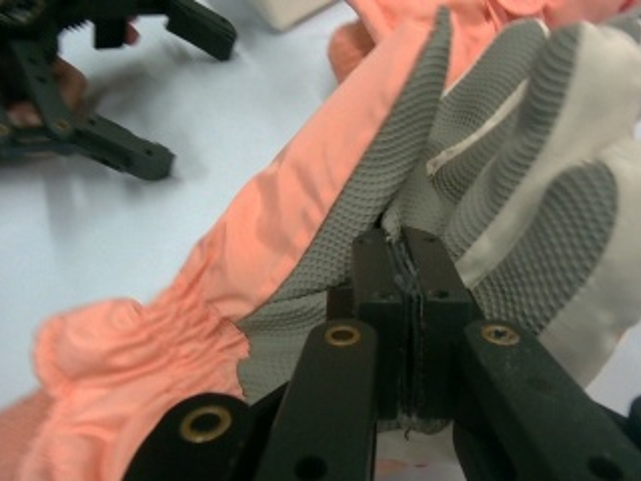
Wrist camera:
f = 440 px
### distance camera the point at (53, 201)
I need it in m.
~0.251 metres

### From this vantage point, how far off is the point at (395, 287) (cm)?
~8.0 centimetres

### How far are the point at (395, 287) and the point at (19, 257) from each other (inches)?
~9.0 inches

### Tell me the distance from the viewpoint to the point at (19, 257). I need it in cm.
~23.5 centimetres

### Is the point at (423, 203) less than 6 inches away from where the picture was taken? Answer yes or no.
Yes

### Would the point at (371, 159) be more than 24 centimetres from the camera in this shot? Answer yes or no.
No

